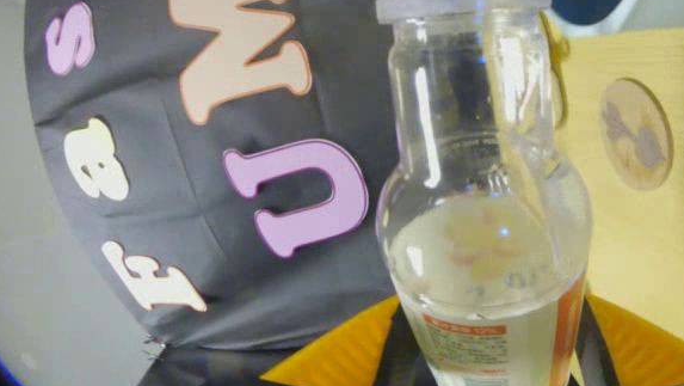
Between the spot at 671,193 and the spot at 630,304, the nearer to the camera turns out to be the spot at 671,193.
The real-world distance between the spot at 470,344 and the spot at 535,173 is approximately 2 in.
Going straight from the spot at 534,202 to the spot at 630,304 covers 11 in.
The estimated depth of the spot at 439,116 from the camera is 3 in.
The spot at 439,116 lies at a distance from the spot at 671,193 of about 8 in.
